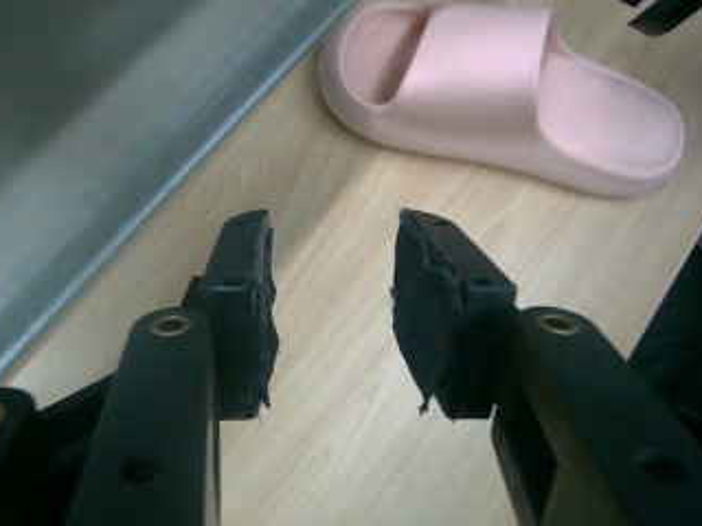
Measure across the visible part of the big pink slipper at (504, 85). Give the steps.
Physical span ≈ 25.3 cm
Edges: (326, 45), (681, 125)
Span in pixels = √((681 − 326)² + (125 − 45)²) = 364 px
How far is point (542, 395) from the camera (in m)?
0.064
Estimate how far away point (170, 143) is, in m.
0.320
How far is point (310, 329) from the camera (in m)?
0.304
